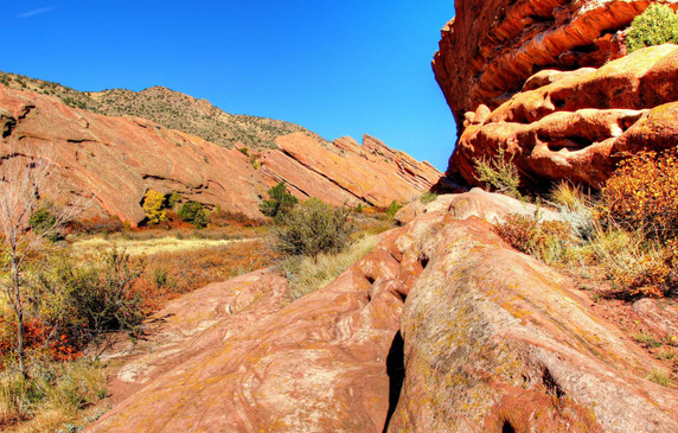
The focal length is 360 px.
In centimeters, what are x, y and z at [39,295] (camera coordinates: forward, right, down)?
(629, -545, 145)

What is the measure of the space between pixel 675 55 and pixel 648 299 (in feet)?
19.5

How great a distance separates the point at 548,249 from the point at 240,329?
4.14m

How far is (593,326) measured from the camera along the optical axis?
7.58ft

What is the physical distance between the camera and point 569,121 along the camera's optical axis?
8.25 meters

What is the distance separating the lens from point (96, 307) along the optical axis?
7234 mm

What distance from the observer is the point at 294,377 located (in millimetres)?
2858

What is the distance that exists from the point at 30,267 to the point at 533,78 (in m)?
14.3

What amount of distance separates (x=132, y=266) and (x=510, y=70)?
16.7 metres

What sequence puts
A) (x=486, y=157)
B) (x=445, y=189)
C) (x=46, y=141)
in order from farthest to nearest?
(x=46, y=141) → (x=445, y=189) → (x=486, y=157)

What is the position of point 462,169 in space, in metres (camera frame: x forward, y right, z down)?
(16.54, 5.64, -2.15)

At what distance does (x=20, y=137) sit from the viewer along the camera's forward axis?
25237mm

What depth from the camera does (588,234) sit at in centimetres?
460

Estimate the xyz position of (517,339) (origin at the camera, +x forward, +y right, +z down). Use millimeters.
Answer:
(1825, 904, 628)

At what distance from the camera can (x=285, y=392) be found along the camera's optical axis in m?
2.73

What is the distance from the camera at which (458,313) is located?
2392 millimetres

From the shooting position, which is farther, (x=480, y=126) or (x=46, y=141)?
(x=46, y=141)

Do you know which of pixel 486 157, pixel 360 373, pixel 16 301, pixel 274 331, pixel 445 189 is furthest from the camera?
pixel 445 189

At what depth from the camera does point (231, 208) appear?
36954 mm

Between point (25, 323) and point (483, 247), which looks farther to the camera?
point (25, 323)

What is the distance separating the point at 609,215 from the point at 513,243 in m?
1.20

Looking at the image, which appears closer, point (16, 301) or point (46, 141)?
point (16, 301)

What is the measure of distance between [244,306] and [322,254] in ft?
8.67
